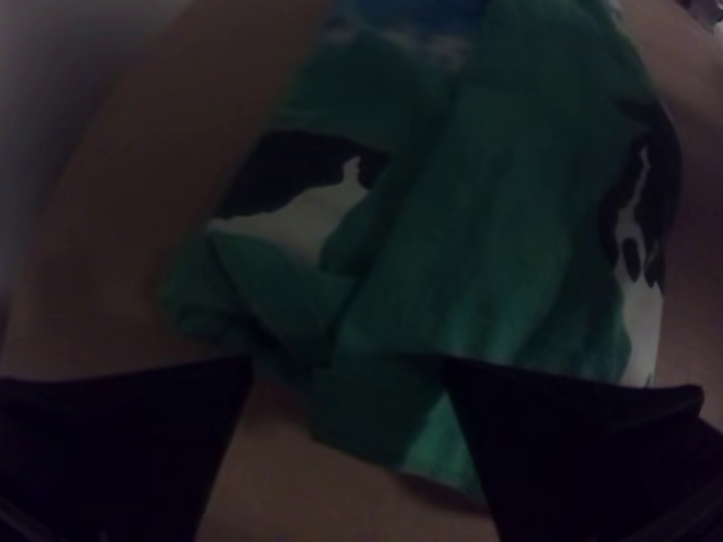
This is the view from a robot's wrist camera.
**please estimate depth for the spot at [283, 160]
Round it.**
17 cm.

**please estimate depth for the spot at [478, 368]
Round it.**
9 cm.

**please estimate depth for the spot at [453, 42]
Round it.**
19 cm.

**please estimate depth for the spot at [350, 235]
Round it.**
14 cm.

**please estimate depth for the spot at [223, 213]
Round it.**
15 cm.

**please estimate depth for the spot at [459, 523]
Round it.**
13 cm.

